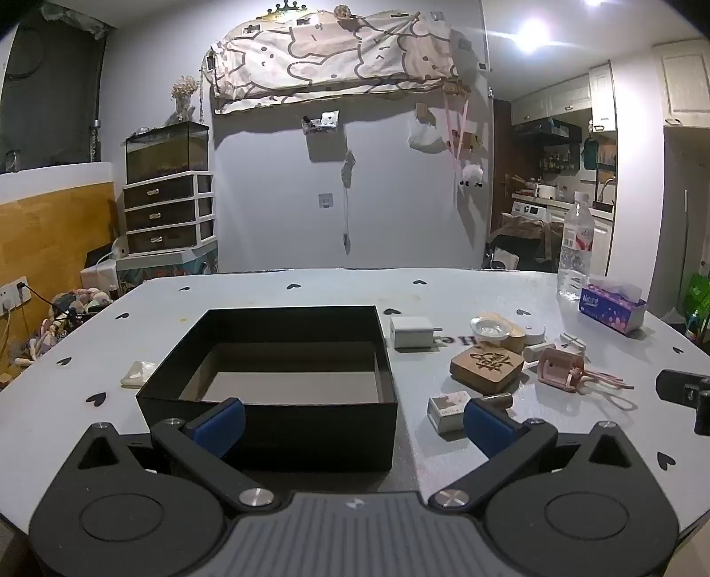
- I'd like the distance from the camera to the black box seen at (284, 418).
- Around 21.5 cm.
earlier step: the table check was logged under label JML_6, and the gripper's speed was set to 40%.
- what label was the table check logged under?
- the table check was logged under label JML_6.
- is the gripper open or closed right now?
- it's open
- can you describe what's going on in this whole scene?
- a gripper with blue pads is facing a white table with dark heart shapes on it, in what looks like a home. there's an open black box in the middle, and a bunch of small items, a tissue pack and a plastic bottle off to the right. behind the table there's a drawer unit, a pale wall with a patterned cloth hung up high, and a kitchen area.
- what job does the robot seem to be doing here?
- it looks like it's about to sort the small items on the table, probably into the empty black box.
- Estimate depth: the point at (465, 377).
- Around 34.7 cm.
